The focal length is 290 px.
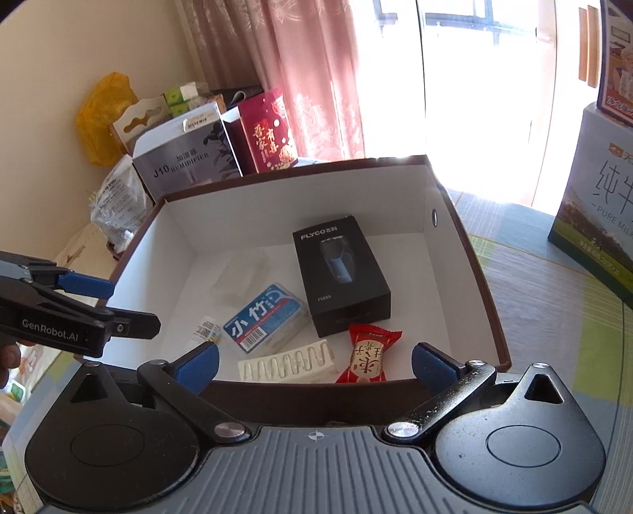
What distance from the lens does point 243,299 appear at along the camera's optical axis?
345 millimetres

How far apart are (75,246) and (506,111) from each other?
2242 mm

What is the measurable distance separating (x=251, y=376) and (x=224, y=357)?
0.256ft

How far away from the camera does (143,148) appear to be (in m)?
0.33

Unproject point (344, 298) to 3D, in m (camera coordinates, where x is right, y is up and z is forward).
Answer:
(0.027, -0.024, 0.279)

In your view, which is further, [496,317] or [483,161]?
[483,161]

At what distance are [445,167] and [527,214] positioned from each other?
1.23 m

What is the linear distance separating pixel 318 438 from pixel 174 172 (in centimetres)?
39.7

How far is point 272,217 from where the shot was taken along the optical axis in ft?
1.21

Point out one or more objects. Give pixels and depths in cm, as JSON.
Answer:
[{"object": "white ribbed strip", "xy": [289, 366], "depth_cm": 24.4}, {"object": "blue floss box", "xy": [265, 316], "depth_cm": 29.8}, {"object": "red gift box", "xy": [269, 135], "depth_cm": 47.6}, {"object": "red snack packet", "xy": [368, 356], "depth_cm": 25.1}, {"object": "small white bottle", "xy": [208, 330], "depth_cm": 30.7}, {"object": "black FLYCO box", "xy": [340, 269], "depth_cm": 30.3}]

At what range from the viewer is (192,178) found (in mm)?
372

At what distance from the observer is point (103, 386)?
0.06 meters

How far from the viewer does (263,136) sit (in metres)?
0.47

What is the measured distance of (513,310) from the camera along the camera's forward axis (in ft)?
0.91

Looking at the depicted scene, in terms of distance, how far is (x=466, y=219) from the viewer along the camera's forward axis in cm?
38.2

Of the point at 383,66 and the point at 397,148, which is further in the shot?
the point at 397,148

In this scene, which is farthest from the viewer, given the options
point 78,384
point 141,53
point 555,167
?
point 141,53

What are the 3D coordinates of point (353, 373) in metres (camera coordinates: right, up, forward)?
(0.033, -0.088, 0.249)
